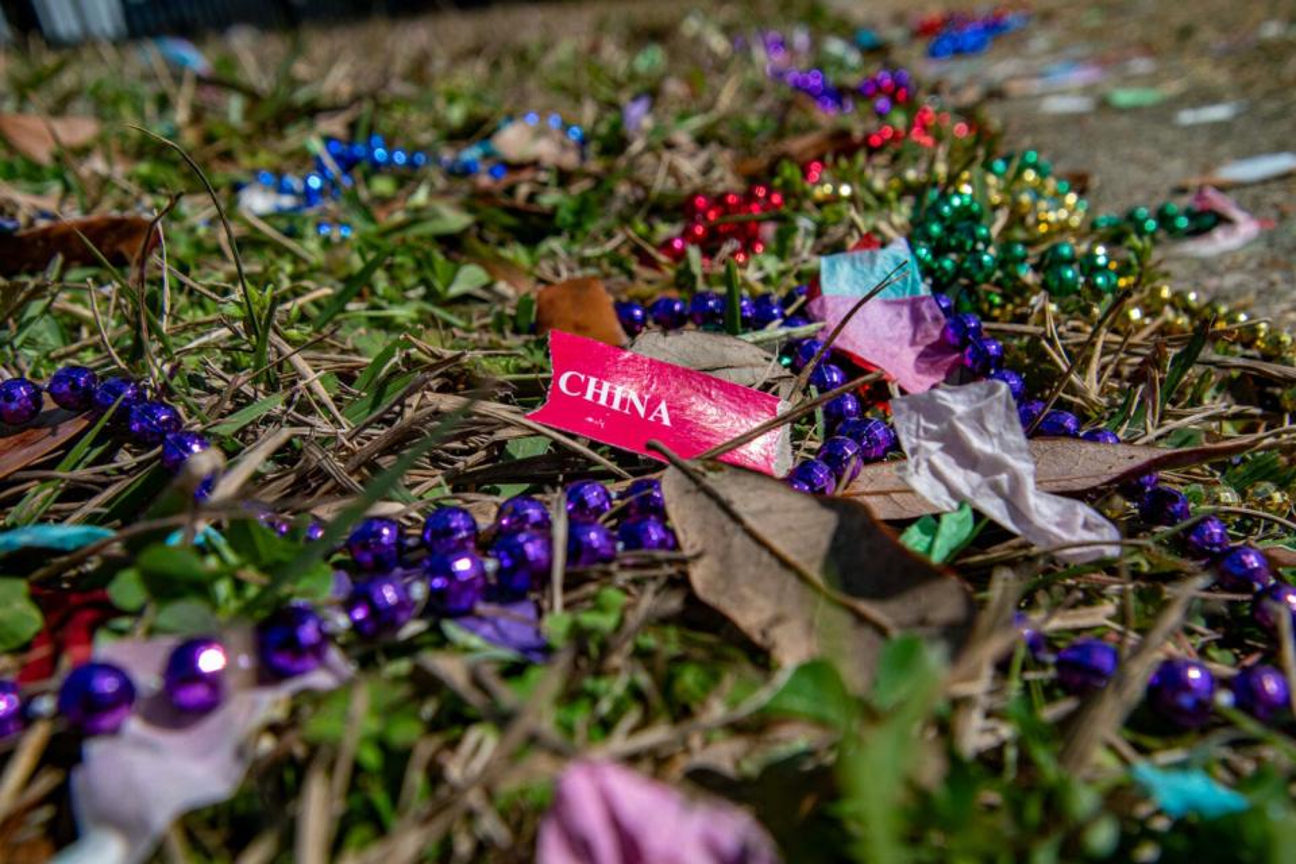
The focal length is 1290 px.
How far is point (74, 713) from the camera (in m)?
0.126
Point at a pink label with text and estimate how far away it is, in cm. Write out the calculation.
Position in the image: (655, 404)
Endpoints: (552, 380), (787, 444)
Apparent size = sqrt((787 - 552)^2 + (444 - 380)^2) = 244 px
True size ≈ 3.2 cm
Depth = focal length * true size / apparent size = 1290 * 3.2 / 244 = 16.9 cm
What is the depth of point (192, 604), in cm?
13.5
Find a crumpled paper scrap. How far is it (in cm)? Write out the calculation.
Position in the image: (991, 467)
Endpoints: (902, 397), (1113, 556)
Apparent size = sqrt((1113 - 902)^2 + (556 - 397)^2) = 264 px
True size ≈ 3.3 cm
Depth = focal length * true size / apparent size = 1290 * 3.3 / 264 = 16.1 cm
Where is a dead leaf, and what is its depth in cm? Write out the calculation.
Position in the image: (1049, 470)
Endpoints: (847, 494), (1256, 442)
Apparent size = sqrt((1256 - 847)^2 + (494 - 442)^2) = 412 px
True size ≈ 5.3 cm
Depth = focal length * true size / apparent size = 1290 * 5.3 / 412 = 16.6 cm
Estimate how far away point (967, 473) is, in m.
0.161
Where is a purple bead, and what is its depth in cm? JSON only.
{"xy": [196, 675], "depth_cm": 12.8}
